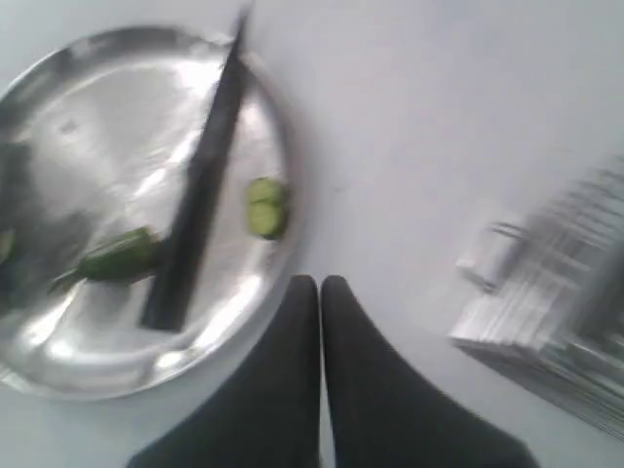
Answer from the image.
**So how far is the spot at (120, 85) from the spot at (451, 341)?
a) 69.0 cm b) 31.6 cm**
b

**What's the camera depth reading for the spot at (558, 431)?
a) 19.1 cm b) 31.9 cm**
b

**Quick one: depth of the spot at (517, 249)?
a) 23.5 cm b) 33.8 cm**
b

